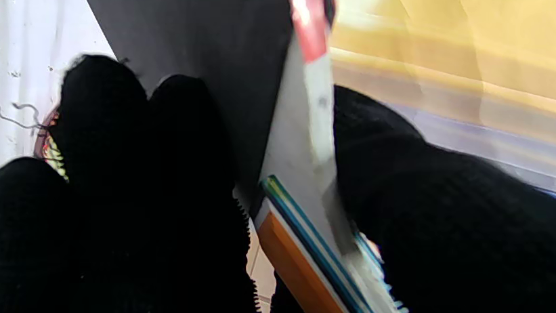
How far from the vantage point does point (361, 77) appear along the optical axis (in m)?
0.571

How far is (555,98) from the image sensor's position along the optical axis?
0.580 meters

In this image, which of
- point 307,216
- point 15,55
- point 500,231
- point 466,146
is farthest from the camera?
point 466,146

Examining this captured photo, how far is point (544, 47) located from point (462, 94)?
130 mm

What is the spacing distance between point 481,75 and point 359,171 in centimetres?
57.9

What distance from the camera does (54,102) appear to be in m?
0.297

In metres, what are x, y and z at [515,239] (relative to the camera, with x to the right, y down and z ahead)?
(0.035, 0.013, 0.060)

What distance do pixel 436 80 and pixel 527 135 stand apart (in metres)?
0.141

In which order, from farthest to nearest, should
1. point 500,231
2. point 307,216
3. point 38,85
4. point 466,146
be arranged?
point 466,146, point 38,85, point 307,216, point 500,231

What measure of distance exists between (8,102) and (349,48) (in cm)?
46.3

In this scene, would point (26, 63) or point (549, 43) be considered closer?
point (26, 63)

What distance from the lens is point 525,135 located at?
1.869 feet

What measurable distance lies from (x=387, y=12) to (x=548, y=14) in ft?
0.716

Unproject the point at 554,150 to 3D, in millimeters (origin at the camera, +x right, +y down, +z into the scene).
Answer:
(371, -6, 569)

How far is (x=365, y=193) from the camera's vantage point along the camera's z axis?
7.7 centimetres

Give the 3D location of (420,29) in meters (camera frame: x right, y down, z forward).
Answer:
(0.202, -0.183, 0.591)

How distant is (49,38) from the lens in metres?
0.272

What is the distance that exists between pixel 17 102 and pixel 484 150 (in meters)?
0.568

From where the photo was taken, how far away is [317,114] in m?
0.074

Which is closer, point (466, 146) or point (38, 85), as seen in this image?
point (38, 85)

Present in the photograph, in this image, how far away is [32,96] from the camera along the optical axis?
0.266 m

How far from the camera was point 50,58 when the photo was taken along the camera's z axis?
278mm

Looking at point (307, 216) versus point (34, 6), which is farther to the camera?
point (34, 6)
